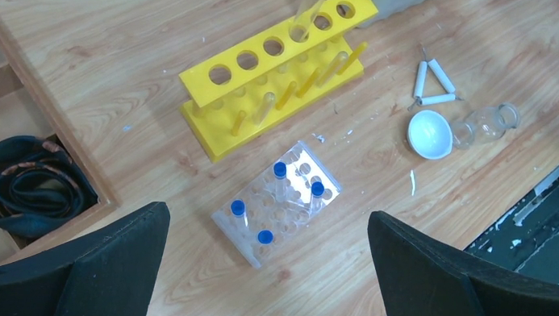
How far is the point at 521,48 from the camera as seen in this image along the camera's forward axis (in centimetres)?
55.4

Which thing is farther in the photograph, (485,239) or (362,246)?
(485,239)

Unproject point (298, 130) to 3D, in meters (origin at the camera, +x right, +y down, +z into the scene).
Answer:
(0.023, -0.035, 0.440)

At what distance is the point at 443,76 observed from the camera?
0.494m

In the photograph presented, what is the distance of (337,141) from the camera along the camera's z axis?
449mm

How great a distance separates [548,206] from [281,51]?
44.4cm

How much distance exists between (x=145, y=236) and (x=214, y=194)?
0.914 feet

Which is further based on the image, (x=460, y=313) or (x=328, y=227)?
(x=328, y=227)

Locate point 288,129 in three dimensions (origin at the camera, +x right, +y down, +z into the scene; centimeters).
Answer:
(1.1, -3.5, 43.7)

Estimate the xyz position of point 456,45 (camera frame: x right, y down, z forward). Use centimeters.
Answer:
(26.2, -16.6, 52.6)

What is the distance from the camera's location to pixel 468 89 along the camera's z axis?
51.3cm

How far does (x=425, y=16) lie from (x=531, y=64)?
0.190 meters

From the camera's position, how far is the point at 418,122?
0.459 m

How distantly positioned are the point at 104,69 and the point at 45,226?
0.192 m

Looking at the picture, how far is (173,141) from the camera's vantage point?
0.401m

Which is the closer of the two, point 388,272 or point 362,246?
point 388,272

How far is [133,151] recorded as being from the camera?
38.9 cm

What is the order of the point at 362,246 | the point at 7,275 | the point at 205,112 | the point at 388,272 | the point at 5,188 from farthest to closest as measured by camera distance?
the point at 362,246 → the point at 205,112 → the point at 5,188 → the point at 388,272 → the point at 7,275

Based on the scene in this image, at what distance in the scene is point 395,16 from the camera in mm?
512

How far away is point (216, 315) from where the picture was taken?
37.2 cm

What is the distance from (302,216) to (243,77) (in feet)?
0.550

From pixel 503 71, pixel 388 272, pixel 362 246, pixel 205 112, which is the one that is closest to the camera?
pixel 388 272

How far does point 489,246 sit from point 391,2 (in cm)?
34.0
